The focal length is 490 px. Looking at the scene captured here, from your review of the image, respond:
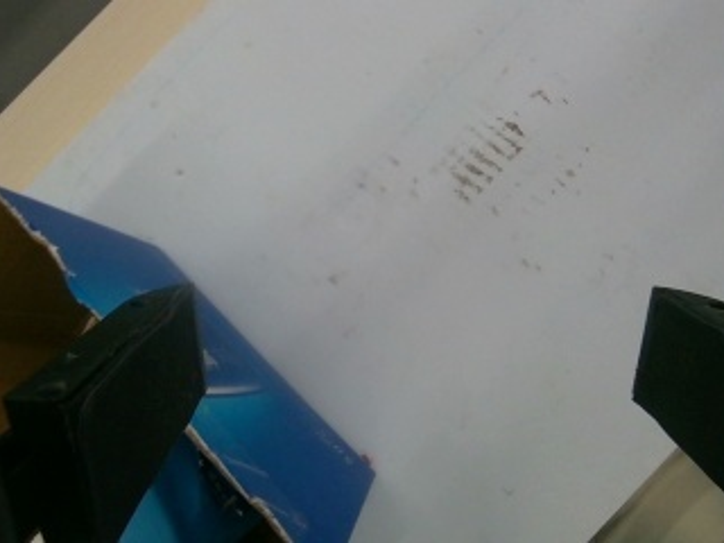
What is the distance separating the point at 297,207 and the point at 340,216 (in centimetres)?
3.4

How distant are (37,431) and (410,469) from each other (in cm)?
31.9

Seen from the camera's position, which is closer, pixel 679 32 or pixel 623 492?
pixel 623 492

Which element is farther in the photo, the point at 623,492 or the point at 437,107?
the point at 437,107

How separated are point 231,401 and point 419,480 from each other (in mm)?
156

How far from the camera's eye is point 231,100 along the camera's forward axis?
15.61 inches

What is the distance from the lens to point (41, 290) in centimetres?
34.1

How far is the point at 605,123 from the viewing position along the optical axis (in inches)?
14.73

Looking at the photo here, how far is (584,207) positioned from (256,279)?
25.3 centimetres

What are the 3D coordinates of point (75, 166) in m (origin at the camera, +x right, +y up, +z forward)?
(-0.232, 0.085, 0.397)

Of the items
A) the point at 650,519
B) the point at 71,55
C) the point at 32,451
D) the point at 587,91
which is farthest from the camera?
the point at 71,55

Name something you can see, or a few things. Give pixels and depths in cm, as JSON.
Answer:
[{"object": "blue box", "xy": [263, 417], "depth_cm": 28.2}]

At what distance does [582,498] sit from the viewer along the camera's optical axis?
1.102 feet

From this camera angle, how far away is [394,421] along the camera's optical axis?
1.154 feet

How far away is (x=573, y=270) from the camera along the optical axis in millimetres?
359

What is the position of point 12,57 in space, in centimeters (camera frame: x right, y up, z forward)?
(-97.8, 59.9, 136.8)

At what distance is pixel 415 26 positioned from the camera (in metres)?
0.398

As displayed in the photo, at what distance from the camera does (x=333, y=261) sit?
372 mm
